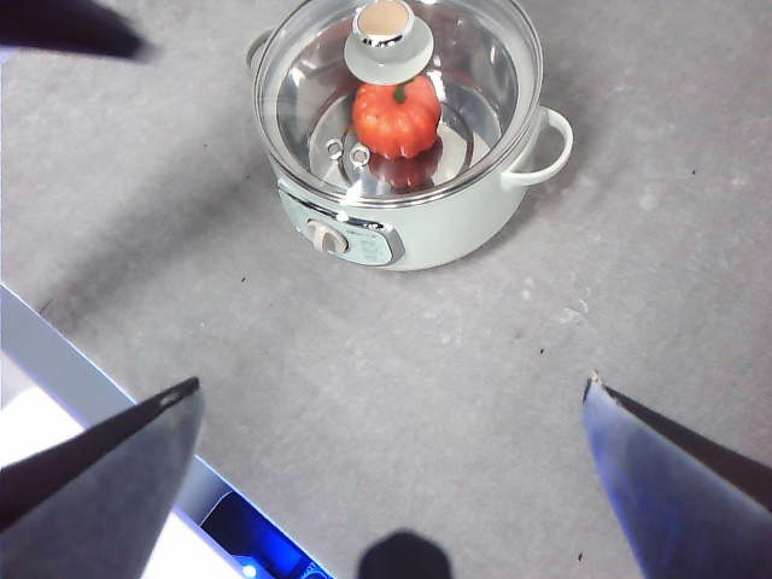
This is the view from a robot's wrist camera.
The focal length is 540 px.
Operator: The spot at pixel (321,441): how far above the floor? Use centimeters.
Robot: 0.0 cm
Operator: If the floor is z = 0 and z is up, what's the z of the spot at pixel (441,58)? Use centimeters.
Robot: 7.8 cm
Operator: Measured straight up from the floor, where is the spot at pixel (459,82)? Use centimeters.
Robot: 5.9 cm
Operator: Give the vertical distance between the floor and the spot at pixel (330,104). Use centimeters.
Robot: 6.1 cm
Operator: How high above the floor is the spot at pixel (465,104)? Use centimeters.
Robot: 4.3 cm
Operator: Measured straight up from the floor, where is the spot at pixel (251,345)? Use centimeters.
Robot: 0.0 cm
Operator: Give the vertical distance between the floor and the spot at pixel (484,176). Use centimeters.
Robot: 13.2 cm
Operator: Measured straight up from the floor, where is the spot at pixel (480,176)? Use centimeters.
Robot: 13.3 cm
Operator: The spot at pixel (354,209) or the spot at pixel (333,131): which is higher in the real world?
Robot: The spot at pixel (354,209)
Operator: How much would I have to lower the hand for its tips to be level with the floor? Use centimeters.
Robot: 35.4 cm
